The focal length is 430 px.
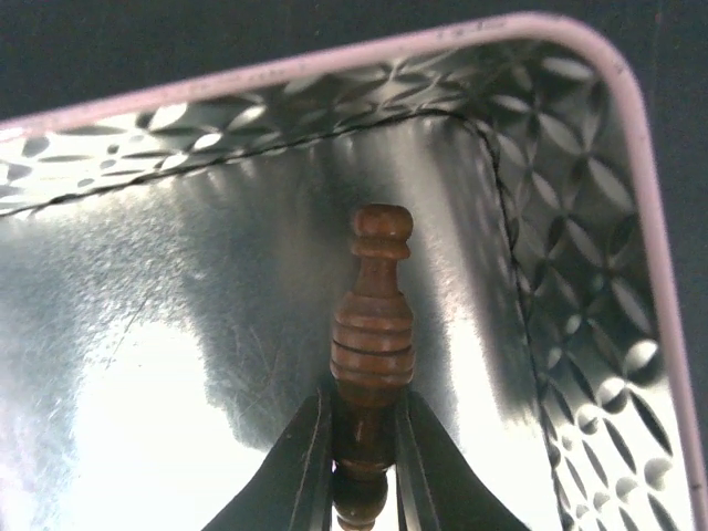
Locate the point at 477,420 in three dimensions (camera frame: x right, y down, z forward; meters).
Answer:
(0.030, 0.036, 0.101)

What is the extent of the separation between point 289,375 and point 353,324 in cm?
2.5

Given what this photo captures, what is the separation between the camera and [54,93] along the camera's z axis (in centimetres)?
9.0

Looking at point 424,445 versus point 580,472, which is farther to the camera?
point 580,472

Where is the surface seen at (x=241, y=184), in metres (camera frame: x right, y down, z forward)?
(-0.023, -0.018, 0.092)

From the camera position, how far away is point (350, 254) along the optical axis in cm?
9.6

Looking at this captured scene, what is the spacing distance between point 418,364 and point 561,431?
0.110 ft

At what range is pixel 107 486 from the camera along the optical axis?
100 mm

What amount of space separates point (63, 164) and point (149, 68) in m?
0.035

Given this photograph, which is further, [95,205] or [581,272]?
[95,205]

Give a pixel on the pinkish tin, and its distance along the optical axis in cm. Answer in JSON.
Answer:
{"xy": [332, 55], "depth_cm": 5.2}

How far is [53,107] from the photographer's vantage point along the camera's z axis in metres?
0.091

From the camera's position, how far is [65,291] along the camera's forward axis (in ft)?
0.307

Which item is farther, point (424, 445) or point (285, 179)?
point (285, 179)

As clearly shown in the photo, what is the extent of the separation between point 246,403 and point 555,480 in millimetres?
76

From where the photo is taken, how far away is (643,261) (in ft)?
0.182

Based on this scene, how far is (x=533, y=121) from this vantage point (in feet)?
0.232

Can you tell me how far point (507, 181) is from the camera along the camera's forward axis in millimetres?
89
